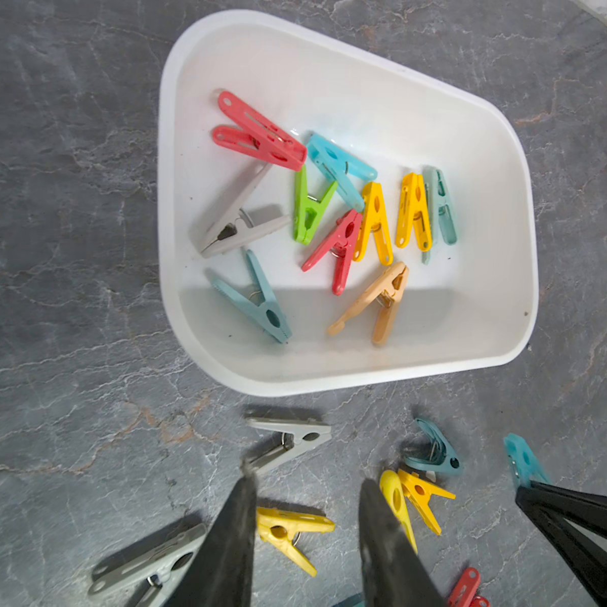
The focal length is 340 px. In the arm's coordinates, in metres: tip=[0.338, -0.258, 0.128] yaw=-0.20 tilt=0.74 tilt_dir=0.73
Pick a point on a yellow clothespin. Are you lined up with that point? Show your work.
Yellow clothespin: at (277, 523)
Where the gripper would land if lowered straight down: (209, 412)
Error right in the picture ≈ 0.038 m
Error up in the picture ≈ -0.061 m
Picture right, in the arm's axes = (cos(yaw), sin(yaw)) = (cos(-0.20), sin(-0.20)) = (0.980, -0.199)
Picture up, in the arm's axes = (-sin(yaw), cos(yaw)) = (0.199, 0.980)
Move = error right × picture right + error up × picture up = 0.038 × (0.980, -0.199) + (-0.061) × (0.199, 0.980) = (0.025, -0.067) m
New position = tip + move = (0.338, -0.258) + (0.025, -0.067) = (0.363, -0.325) m
Length of the move = √(0.025² + (-0.067)²) = 0.072 m
Lined up (within 0.02 m)? 0.072 ≥ 0.02, so no
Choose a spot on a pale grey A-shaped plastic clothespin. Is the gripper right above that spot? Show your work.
Pale grey A-shaped plastic clothespin: at (304, 435)
Where the gripper would land if lowered straight down: (209, 412)
Error right in the picture ≈ 0.055 m
Error up in the picture ≈ -0.015 m
Picture right, in the arm's axes = (cos(yaw), sin(yaw)) = (cos(-0.20), sin(-0.20)) = (0.980, -0.199)
Picture up, in the arm's axes = (-sin(yaw), cos(yaw)) = (0.199, 0.980)
Move = error right × picture right + error up × picture up = 0.055 × (0.980, -0.199) + (-0.015) × (0.199, 0.980) = (0.051, -0.026) m
New position = tip + move = (0.338, -0.258) + (0.051, -0.026) = (0.389, -0.284) m
Length of the move = √(0.051² + (-0.026)²) = 0.057 m
Lined up (within 0.02 m)? 0.057 ≥ 0.02, so no
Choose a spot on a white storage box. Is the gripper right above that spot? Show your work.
White storage box: at (395, 117)
Where the gripper would land if lowered straight down: (209, 412)
Error right in the picture ≈ 0.108 m
Error up in the picture ≈ 0.176 m
Picture right, in the arm's axes = (cos(yaw), sin(yaw)) = (cos(-0.20), sin(-0.20)) = (0.980, -0.199)
Picture up, in the arm's axes = (-sin(yaw), cos(yaw)) = (0.199, 0.980)
Move = error right × picture right + error up × picture up = 0.108 × (0.980, -0.199) + 0.176 × (0.199, 0.980) = (0.141, 0.151) m
New position = tip + move = (0.338, -0.258) + (0.141, 0.151) = (0.479, -0.107) m
Length of the move = √(0.141² + 0.151²) = 0.207 m
Lined up (within 0.02 m)? 0.207 ≥ 0.02, so no
